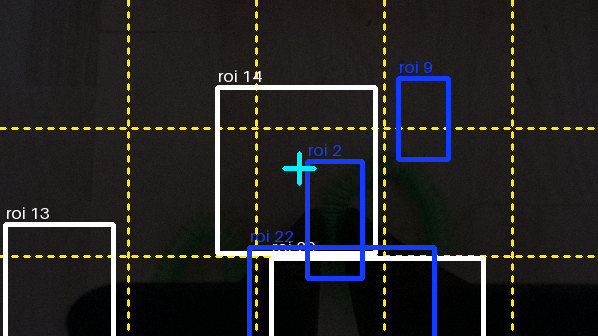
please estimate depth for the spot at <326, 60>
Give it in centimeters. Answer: 9.5 cm
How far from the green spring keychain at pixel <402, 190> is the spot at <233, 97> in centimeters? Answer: 6.0 cm
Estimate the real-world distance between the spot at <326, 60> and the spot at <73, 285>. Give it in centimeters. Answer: 10.4 cm
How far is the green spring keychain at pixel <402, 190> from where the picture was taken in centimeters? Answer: 9.5 cm
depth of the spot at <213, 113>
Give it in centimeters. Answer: 9.3 cm
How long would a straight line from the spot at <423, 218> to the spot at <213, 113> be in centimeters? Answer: 7.3 cm
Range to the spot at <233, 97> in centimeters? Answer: 9.4 cm
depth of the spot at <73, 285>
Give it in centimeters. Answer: 9.2 cm
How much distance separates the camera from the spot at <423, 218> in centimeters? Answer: 9.4 cm
